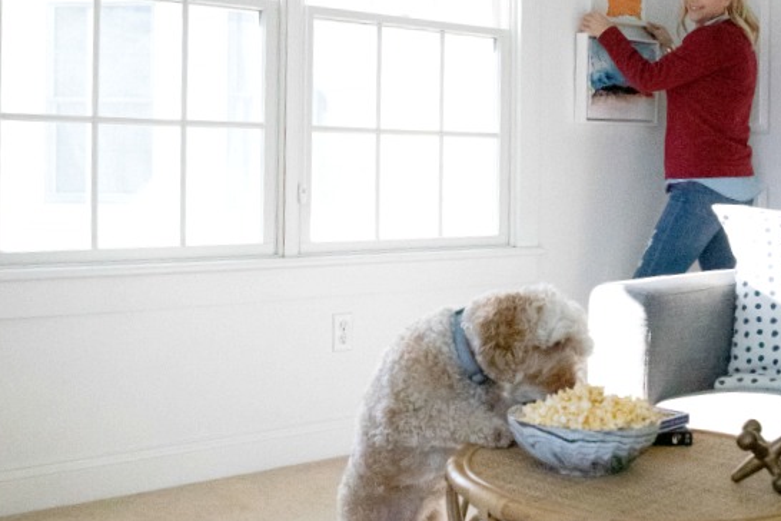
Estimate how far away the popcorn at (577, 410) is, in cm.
153.3
